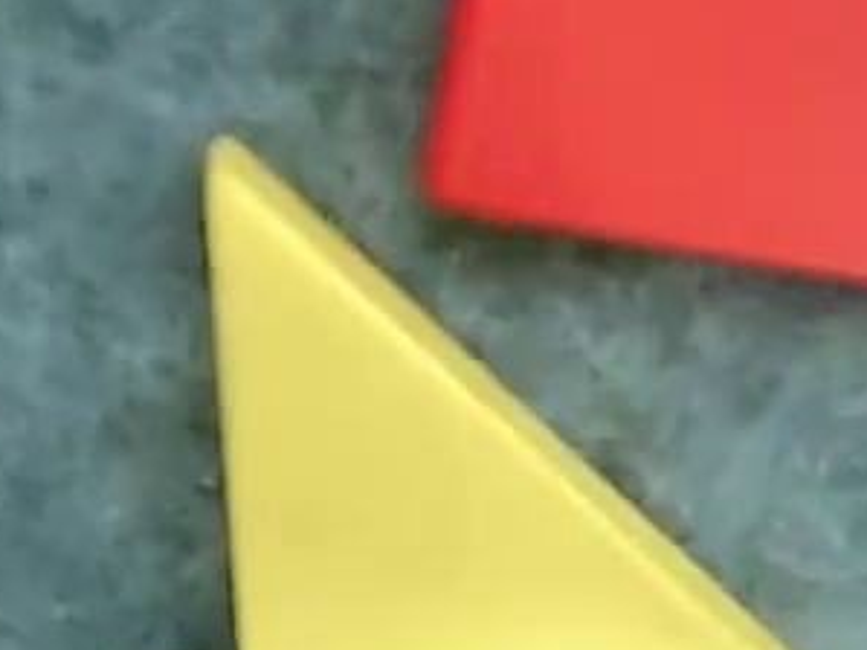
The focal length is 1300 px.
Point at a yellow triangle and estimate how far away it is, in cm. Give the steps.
Position in the image: (456, 628)
Endpoints: (235, 616), (715, 581)
Size in pixels = √((715 - 235)² + (616 - 581)²) = 481 px
True size ≈ 3.9 cm
Depth = focal length · true size / size in pixels = 1300 · 3.9 / 481 = 10.5 cm
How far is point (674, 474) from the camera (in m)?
0.105
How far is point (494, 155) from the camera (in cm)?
8.4
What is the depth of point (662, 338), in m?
0.099
